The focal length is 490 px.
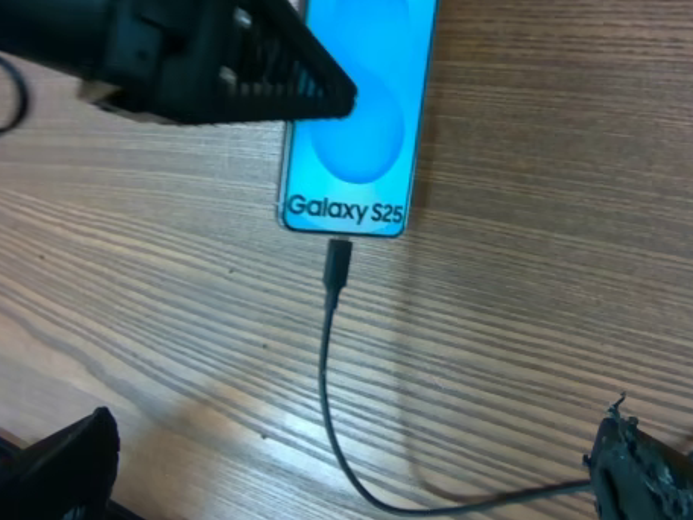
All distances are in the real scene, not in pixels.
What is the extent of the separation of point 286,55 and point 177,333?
22.6 cm

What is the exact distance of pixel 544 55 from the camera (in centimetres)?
22.8

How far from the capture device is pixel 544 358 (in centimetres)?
24.0

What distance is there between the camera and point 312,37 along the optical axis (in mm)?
194

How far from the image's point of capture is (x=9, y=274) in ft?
1.425

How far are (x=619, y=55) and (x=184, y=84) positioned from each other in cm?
18.5

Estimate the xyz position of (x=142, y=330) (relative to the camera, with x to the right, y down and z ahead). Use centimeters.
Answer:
(-15.1, 5.2, 36.6)

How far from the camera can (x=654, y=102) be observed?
0.211 meters

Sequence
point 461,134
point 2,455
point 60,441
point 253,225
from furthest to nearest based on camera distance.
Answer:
point 2,455, point 253,225, point 461,134, point 60,441

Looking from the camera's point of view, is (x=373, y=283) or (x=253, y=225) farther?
(x=253, y=225)

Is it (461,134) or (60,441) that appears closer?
(60,441)

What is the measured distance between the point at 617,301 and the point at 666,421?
0.058m

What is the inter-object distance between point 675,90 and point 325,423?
0.248 meters

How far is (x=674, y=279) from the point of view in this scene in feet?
0.697

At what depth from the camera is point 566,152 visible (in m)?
0.228

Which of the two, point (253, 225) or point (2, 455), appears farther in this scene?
point (2, 455)

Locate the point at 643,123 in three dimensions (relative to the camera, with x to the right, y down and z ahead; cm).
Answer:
(13.1, -6.0, 21.3)

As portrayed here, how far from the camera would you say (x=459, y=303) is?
0.841ft

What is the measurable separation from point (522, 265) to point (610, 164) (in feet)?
0.197

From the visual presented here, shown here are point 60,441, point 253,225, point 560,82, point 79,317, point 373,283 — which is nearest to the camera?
point 60,441

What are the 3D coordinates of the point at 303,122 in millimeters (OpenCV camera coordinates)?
(-20, -63, 227)

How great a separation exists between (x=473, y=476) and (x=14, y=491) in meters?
0.239

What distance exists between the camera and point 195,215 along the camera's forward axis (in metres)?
0.332
